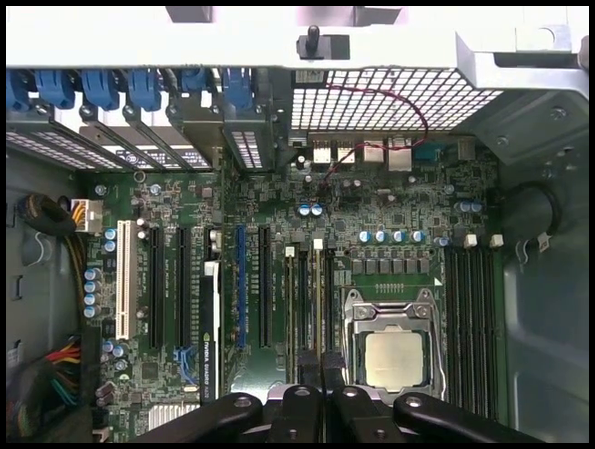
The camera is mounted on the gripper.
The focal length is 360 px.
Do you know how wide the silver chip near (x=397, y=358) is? 1.7 inches
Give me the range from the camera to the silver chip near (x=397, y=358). 10.6 inches
